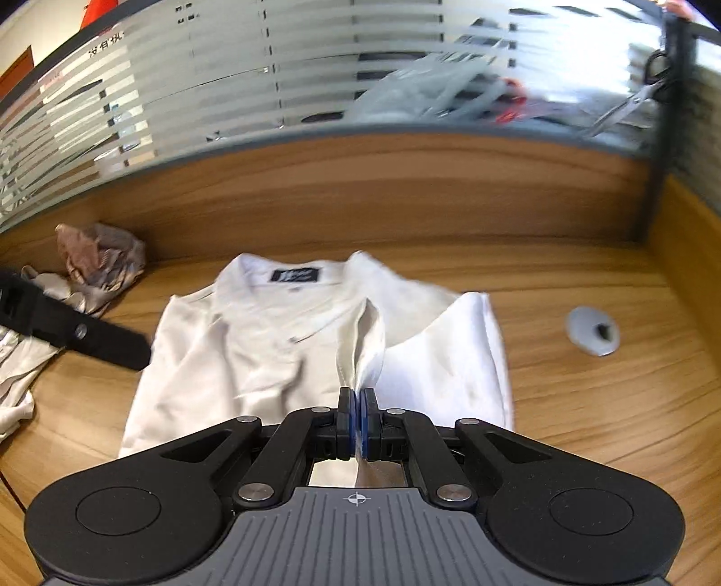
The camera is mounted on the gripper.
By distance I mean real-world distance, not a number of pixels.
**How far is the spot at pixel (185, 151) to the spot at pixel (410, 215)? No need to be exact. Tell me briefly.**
About 0.26 meters, straight-line.

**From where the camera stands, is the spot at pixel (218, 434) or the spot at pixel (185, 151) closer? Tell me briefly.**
The spot at pixel (218, 434) is nearer.

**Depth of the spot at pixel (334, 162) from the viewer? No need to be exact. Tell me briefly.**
Roughly 0.32 meters from the viewpoint.

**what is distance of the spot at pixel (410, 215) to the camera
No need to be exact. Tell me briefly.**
I'd say 0.36 meters.

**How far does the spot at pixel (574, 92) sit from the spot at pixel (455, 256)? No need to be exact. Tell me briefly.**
Estimated: 0.24 meters.

